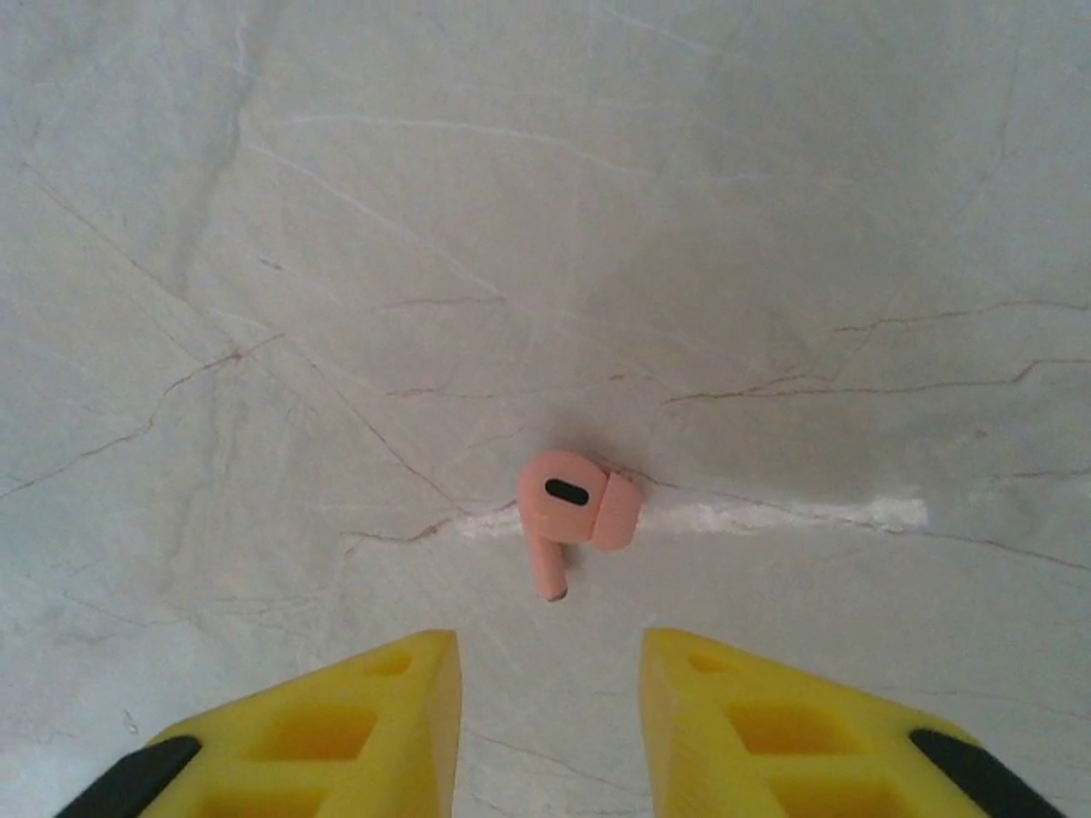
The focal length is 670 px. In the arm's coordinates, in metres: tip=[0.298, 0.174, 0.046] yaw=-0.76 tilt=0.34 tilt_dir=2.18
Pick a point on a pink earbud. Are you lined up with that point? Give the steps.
Pink earbud: at (570, 501)
Spot straight below the gripper: (597, 555)
Gap right in the image ≈ -0.005 m
Gap up in the image ≈ 0.010 m
Image right, in the arm's axes = (cos(yaw), sin(yaw)) = (cos(-0.76), sin(-0.76)) = (0.725, -0.689)
Image up, in the arm's axes = (-sin(yaw), cos(yaw)) = (0.689, 0.725)
Move = gap right * image right + gap up * image up = -0.005 * (0.725, -0.689) + 0.010 * (0.689, 0.725) = (0.003, 0.011) m
New position = tip + move = (0.298, 0.174) + (0.003, 0.011) = (0.301, 0.185) m
Length of the move = sqrt(0.003^2 + 0.011^2) = 0.011 m
Lined up (within 0.02 m)? 0.011 < 0.02, so yes
